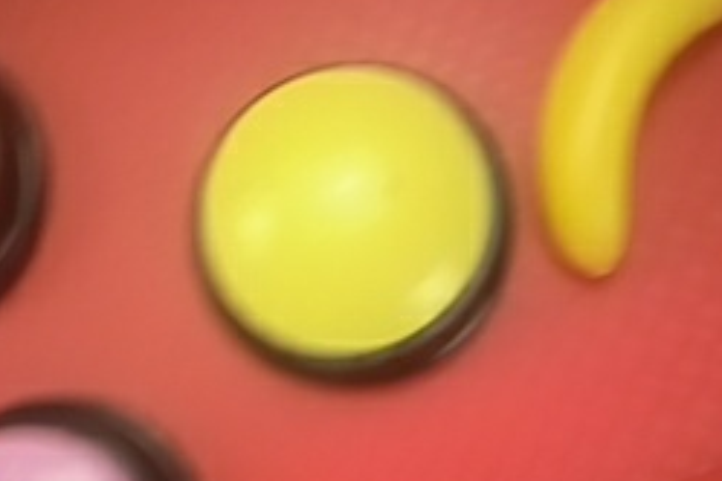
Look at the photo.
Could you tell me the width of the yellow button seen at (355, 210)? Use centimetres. roughly 7.6 cm
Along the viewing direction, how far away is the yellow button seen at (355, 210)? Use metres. roughly 0.236 m
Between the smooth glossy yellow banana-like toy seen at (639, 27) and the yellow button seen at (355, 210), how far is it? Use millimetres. roughly 89 mm
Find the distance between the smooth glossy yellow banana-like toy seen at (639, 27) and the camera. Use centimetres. roughly 24.5 cm
